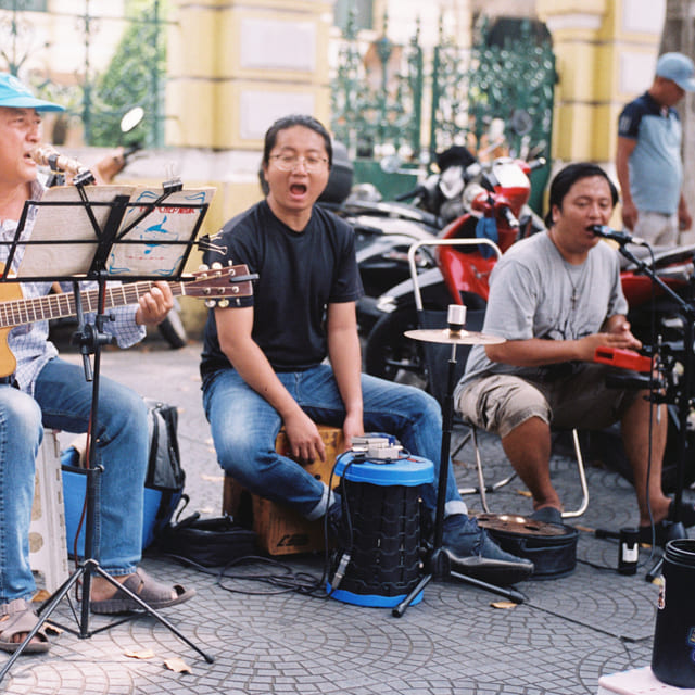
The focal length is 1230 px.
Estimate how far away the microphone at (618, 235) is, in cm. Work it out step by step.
Edge pixels: (595, 225), (642, 245)
Real size parallel to the image plane ≈ 19.9 cm
Size in pixels = √((642 - 595)² + (245 - 225)²) = 51 px
Distance from the camera = focal length × real size / size in pixels = 1230 × 19.9 / 51 = 479.9 cm
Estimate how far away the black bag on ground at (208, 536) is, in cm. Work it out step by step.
Edge pixels: (159, 540), (258, 549)
Real size parallel to the image plane ≈ 38.4 cm
Size in pixels = √((258 - 159)² + (549 - 540)²) = 99 px
Distance from the camera = focal length × real size / size in pixels = 1230 × 38.4 / 99 = 477.1 cm
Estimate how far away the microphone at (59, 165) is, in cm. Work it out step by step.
Edge pixels: (37, 147), (90, 184)
Real size parallel to the image plane ≈ 20.2 cm
Size in pixels = √((90 - 37)² + (184 - 147)²) = 65 px
Distance from the camera = focal length × real size / size in pixels = 1230 × 20.2 / 65 = 382.2 cm
